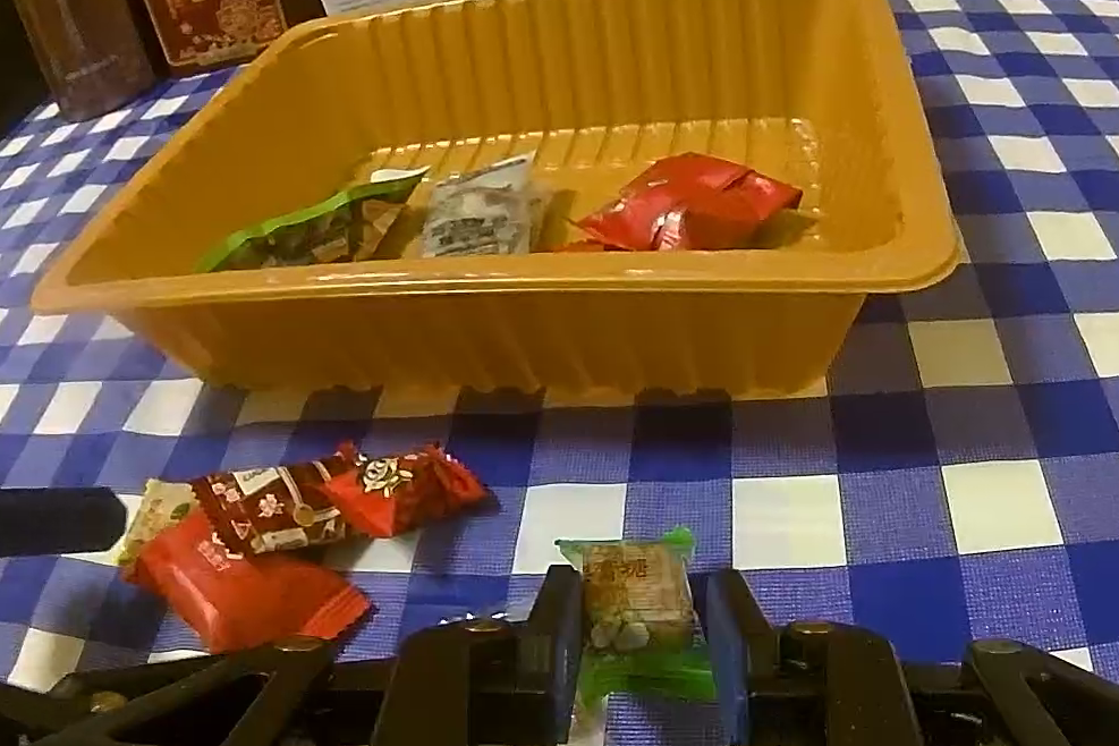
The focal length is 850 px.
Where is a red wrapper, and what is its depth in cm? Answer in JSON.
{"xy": [384, 494], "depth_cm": 20.3}
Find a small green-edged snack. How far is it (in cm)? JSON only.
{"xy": [340, 228], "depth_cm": 28.8}
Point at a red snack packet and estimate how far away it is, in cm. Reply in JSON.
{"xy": [239, 602], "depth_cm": 18.3}
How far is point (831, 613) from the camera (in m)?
0.18
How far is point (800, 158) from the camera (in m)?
0.32
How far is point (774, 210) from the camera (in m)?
0.27
